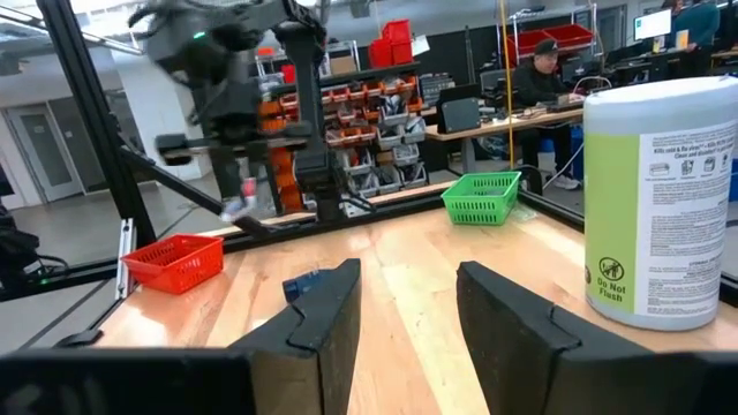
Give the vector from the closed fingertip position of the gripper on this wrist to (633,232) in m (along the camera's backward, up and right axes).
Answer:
(-0.212, -0.001, 0.218)

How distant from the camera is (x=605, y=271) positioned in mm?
352

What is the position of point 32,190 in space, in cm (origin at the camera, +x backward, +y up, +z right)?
(-461.9, 23.8, -421.8)

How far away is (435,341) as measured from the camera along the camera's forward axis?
1.244ft

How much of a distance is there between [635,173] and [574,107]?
2.589m

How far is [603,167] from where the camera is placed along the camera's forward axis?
32.8 cm

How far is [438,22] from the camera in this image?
15.562 feet

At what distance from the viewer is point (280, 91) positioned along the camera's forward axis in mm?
2466

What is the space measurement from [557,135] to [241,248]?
2960mm

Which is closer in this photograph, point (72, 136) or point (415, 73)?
point (415, 73)

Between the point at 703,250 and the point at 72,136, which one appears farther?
the point at 72,136

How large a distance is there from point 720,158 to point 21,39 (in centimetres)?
615.3

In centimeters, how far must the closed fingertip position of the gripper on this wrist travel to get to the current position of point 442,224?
59.4

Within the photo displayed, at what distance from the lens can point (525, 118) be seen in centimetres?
246.4

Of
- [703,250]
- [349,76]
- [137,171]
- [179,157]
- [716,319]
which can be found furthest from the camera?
[349,76]

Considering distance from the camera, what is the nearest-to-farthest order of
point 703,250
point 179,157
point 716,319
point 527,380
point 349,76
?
point 527,380
point 703,250
point 716,319
point 179,157
point 349,76

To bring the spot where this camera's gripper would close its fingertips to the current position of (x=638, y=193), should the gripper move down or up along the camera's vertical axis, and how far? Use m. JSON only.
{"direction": "up", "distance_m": 0.032}

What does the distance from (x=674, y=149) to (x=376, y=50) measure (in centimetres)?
222.4

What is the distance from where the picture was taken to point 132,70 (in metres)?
4.511

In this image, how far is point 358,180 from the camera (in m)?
2.435

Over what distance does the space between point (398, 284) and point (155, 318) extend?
1.158 feet

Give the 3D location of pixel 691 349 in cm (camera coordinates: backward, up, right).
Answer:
(-31.1, -11.8, 26.9)

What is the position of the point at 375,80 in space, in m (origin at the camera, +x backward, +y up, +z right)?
(-2.313, 0.804, 0.030)

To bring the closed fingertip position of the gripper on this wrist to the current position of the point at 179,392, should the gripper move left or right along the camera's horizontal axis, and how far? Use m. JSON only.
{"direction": "left", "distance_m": 0.028}

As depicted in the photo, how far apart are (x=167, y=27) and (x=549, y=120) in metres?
2.418

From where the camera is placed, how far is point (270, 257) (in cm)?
68.4
